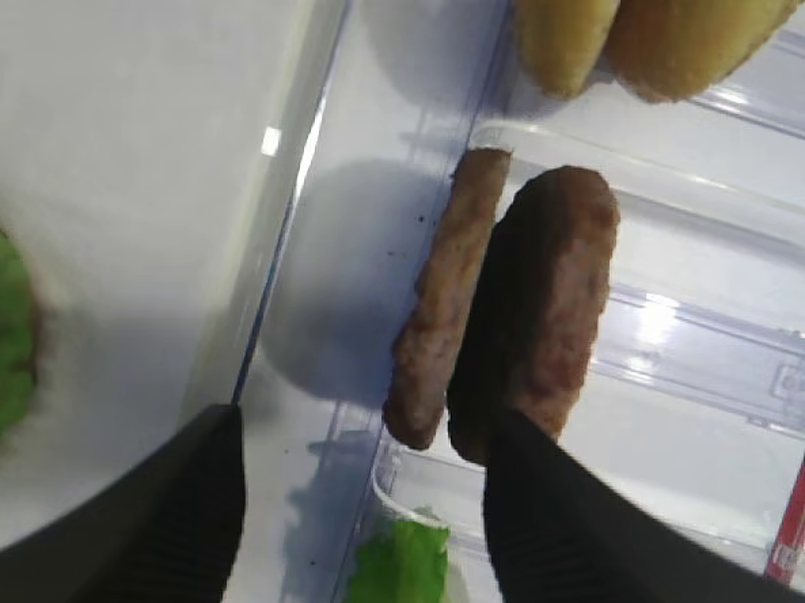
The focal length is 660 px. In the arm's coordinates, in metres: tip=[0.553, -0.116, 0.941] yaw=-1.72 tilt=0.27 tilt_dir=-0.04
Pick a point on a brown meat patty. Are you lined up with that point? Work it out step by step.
Brown meat patty: at (426, 345)
Going straight down, the gripper lands at: (380, 333)
Offset right in the picture ~ 0.012 m
Offset up in the picture ~ 0.012 m
Picture right, in the arm's axes = (cos(yaw), sin(yaw)) = (cos(-1.72), sin(-1.72)) = (-0.149, -0.989)
Picture up, in the arm's axes = (-sin(yaw), cos(yaw)) = (0.989, -0.149)
Move = offset right * picture right + offset up * picture up = 0.012 * (-0.149, -0.989) + 0.012 * (0.989, -0.149) = (0.010, -0.014) m
Target = tip + move = (0.553, -0.116) + (0.010, -0.014) = (0.563, -0.130) m
Distance to move = sqrt(0.010**2 + (-0.014)**2) = 0.017 m
Lined up (within 0.02 m)? 0.017 < 0.02, so yes
